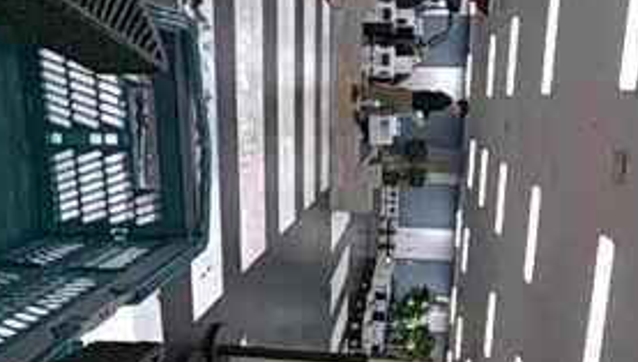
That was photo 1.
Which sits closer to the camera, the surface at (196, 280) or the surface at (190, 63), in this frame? surface at (190, 63)
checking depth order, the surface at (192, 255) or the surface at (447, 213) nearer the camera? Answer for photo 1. surface at (192, 255)
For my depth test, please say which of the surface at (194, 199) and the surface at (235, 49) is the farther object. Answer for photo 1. surface at (235, 49)
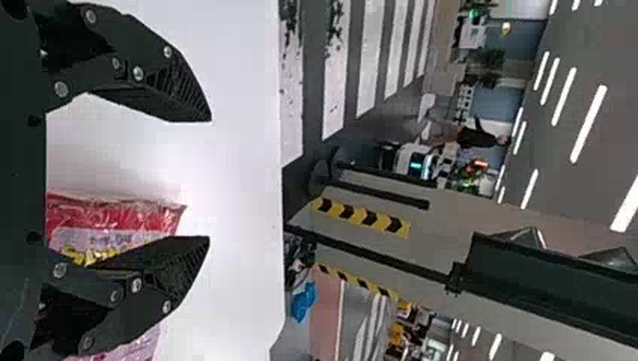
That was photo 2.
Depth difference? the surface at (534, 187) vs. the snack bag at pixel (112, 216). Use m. 6.87
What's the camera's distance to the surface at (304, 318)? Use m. 3.14
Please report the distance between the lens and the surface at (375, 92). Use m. 3.53
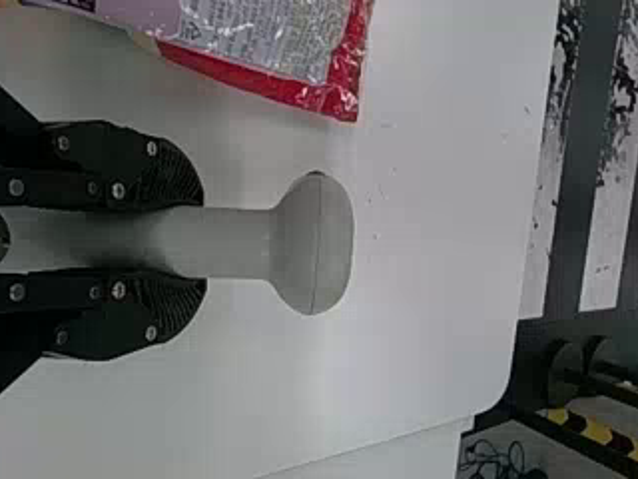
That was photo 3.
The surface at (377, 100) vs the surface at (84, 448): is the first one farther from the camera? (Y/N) Y.
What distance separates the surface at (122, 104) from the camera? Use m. 0.24
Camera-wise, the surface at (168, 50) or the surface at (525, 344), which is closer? surface at (168, 50)
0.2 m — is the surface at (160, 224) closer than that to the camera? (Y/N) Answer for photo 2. N.
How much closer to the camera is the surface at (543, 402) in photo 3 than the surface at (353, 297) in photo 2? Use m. 2.75
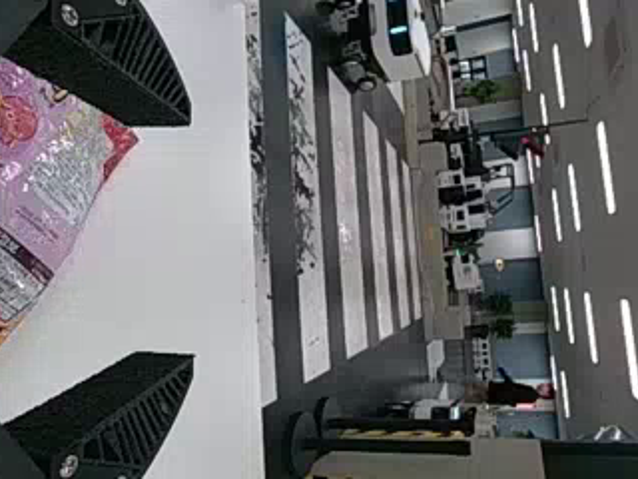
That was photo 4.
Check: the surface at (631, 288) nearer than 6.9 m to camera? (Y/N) Y.
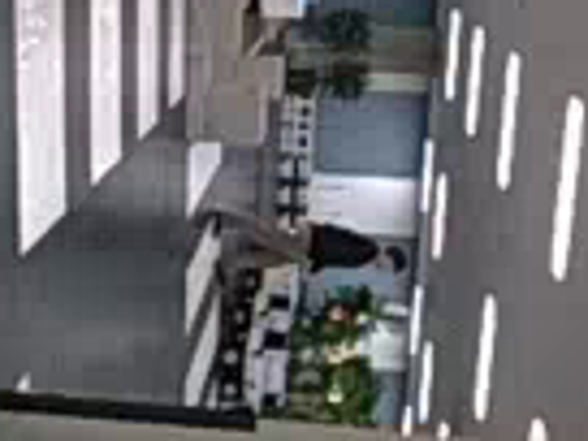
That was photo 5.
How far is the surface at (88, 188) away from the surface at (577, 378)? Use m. 3.50
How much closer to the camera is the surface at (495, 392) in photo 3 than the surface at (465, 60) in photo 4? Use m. 12.42
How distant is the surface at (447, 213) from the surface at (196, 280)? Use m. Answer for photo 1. 11.83
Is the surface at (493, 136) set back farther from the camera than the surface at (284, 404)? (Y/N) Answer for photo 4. Y.
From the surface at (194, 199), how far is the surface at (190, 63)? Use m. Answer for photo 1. 0.12
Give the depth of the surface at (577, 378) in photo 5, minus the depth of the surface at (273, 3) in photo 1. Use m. 2.30
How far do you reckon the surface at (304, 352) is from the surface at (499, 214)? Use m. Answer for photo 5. 2.85
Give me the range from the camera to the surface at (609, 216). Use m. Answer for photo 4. 5.57
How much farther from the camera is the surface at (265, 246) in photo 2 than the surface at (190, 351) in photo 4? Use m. 0.14
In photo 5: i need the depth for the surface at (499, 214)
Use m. 8.80
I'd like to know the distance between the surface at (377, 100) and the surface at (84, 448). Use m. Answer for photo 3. 0.30
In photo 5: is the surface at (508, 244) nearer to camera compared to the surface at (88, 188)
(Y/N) N.
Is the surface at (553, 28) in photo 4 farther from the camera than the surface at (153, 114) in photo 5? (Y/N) Y.
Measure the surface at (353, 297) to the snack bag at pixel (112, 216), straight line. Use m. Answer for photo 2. 4.75
